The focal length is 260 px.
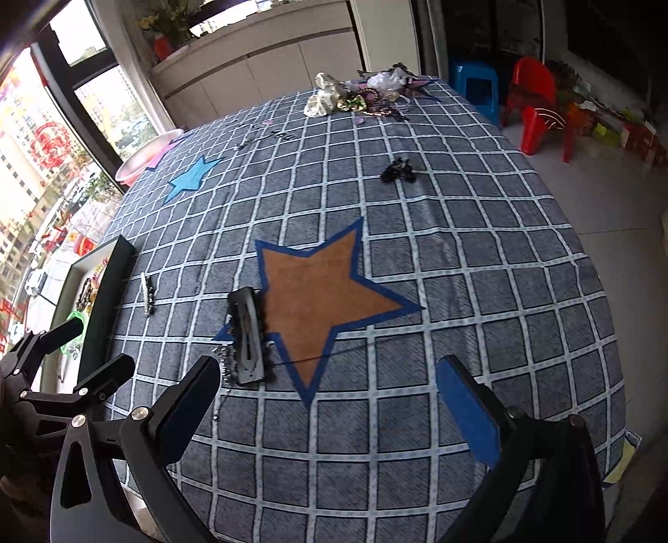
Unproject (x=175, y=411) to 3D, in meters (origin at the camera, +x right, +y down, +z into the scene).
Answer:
(-0.049, 0.040, 0.065)

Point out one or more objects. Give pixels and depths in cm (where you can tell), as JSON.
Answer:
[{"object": "silver chain", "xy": [223, 364]}, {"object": "small black clip", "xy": [398, 170], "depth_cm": 23.6}, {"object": "black hair clip", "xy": [247, 336], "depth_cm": 19.1}]

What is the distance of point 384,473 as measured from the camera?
0.418 feet

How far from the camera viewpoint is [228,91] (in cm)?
105.3

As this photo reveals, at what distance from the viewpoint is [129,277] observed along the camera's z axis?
0.926 ft

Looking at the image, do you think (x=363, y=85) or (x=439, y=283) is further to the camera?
(x=363, y=85)

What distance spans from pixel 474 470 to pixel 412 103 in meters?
0.499

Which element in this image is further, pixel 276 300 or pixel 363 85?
pixel 363 85

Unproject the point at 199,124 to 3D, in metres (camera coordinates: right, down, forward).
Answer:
(-0.776, -0.979, 1.201)

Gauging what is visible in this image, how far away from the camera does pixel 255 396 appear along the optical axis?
17.1cm

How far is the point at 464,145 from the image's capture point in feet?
0.862

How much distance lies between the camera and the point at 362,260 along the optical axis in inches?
8.13

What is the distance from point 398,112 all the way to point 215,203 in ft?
1.025

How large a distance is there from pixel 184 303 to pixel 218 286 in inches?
1.73

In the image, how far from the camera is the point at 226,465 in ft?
0.480

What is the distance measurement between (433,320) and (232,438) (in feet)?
0.556

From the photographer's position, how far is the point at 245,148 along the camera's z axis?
1.211 ft

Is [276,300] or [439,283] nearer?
[439,283]
